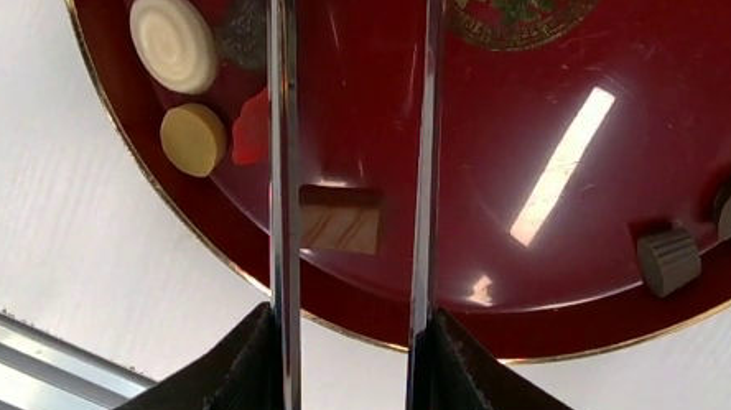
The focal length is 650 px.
**Hit the round red plate at pixel [647, 46] sideways toward the farthest side edge of the frame. Which way is that, right or left?
(1) right
(2) left**
2

**To reach the round red plate at pixel [647, 46] from the image centre, should the gripper move away from or towards the image's right edge?
(1) towards
(2) away from**
1

